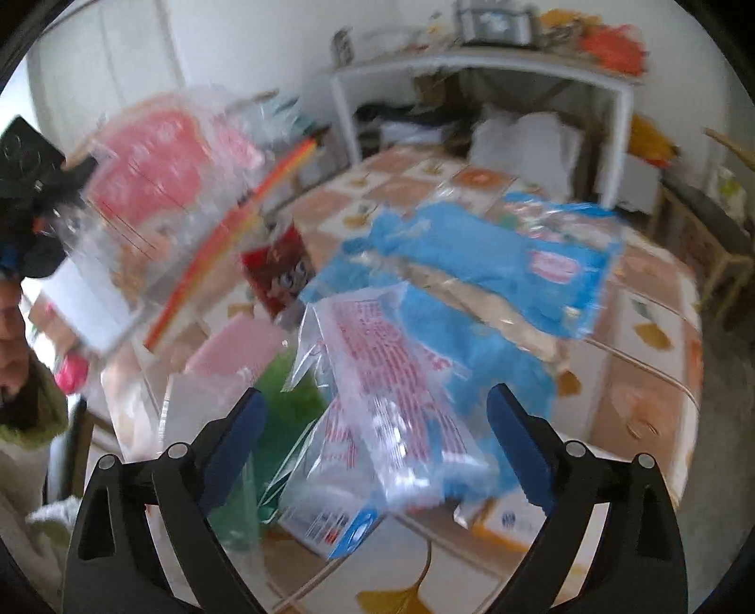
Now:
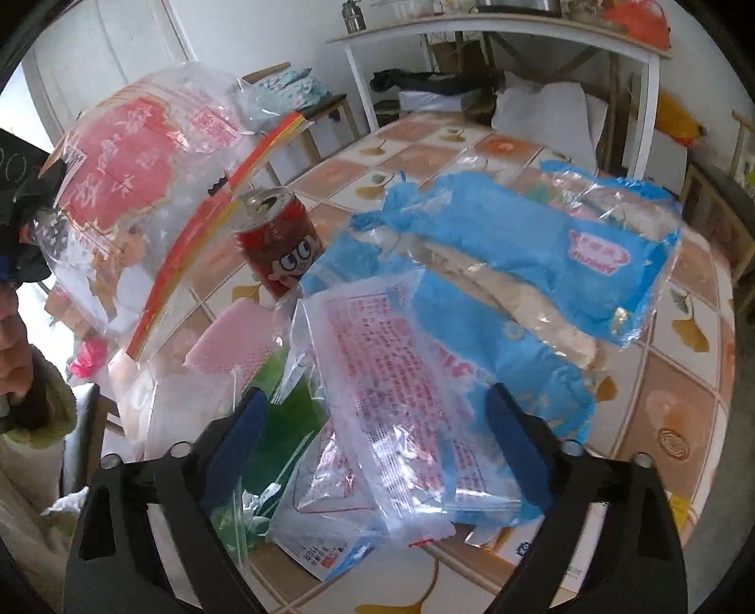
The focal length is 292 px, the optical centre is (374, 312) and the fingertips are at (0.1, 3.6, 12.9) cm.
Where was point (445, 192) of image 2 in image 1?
[424, 221]
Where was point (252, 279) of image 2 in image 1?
[246, 299]
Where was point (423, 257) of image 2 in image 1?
[406, 275]
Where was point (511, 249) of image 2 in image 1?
[480, 266]
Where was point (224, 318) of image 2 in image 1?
[226, 329]
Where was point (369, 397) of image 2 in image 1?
[369, 379]
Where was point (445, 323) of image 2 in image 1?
[426, 326]
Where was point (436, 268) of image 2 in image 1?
[417, 284]
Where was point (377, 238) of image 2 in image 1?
[367, 259]
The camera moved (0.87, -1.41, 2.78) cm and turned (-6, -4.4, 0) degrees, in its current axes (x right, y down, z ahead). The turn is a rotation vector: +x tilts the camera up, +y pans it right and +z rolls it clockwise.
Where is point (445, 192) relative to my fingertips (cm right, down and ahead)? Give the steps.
In image 1: (424, 221)
Lens distortion: small
Corrected for the turn = (424, 221) rotated by (6, 4.4, 0) degrees = (450, 184)
Parallax in y = 184 - 192 = -8 px, too small to triangulate
Depth ≈ 18.0 cm
Right of the camera ≈ 4.7 cm
Down from the camera ≈ -8.0 cm
From the fingertips = (right, down, depth) - fingertips = (4.7, -8.0, 18.0) - (0.1, 3.6, 12.9) = (4.6, -11.6, 5.1) cm
Between the fingers? no
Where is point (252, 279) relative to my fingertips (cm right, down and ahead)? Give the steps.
In image 1: (246, 299)
Lens distortion: too large to triangulate
Depth ≈ 29.2 cm
Right of the camera ≈ -13.1 cm
Down from the camera ≈ -3.6 cm
From the fingertips = (right, down, depth) - fingertips = (-13.1, -3.6, 29.2) - (0.1, 3.6, 12.9) = (-13.2, -7.2, 16.3) cm
Between the fingers? no
